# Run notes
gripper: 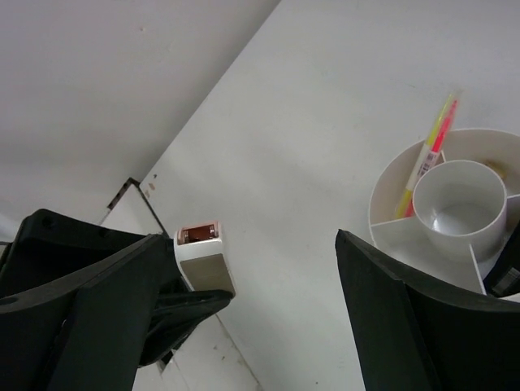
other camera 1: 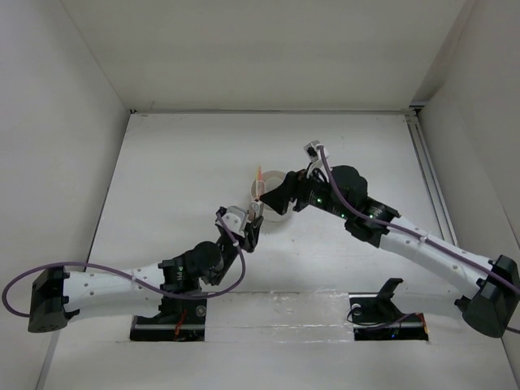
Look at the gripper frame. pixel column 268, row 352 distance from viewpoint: 15.9 inches
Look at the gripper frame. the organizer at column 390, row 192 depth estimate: 12.4 inches
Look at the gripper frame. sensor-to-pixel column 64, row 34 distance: 21.2 inches
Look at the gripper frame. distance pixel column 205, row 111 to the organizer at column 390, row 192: 18.6 inches
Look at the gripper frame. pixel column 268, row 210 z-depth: 19.2 inches
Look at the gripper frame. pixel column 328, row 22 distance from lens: 22.2 inches
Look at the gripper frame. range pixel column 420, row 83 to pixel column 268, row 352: 15.8 inches
